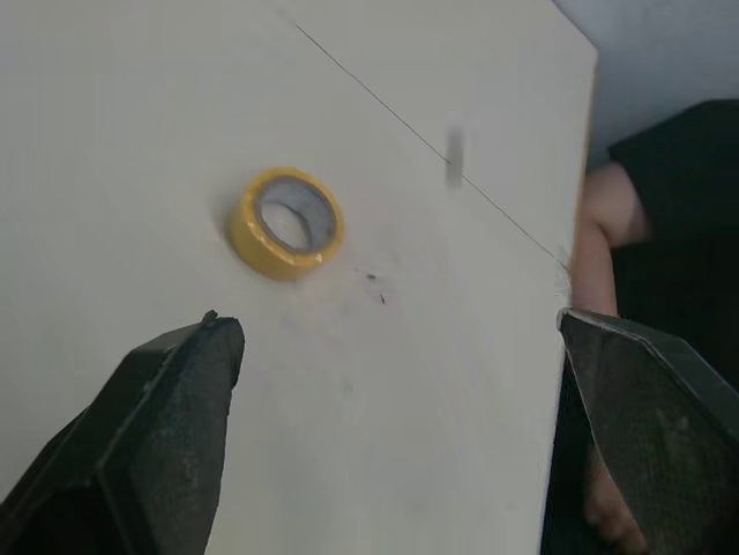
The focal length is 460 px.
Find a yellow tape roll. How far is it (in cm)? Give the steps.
Location: (286, 223)
Endpoints: (248, 187), (324, 263)
Span in the image = sqrt((324 - 248)^2 + (263 - 187)^2) = 107 px
Physical span ≈ 4.3 cm
Depth = focal length * physical span / span in the image = 460 * 4.3 / 107 = 18.5 cm
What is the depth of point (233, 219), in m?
0.190
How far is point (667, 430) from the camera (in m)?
0.065
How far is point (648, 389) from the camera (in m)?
0.070
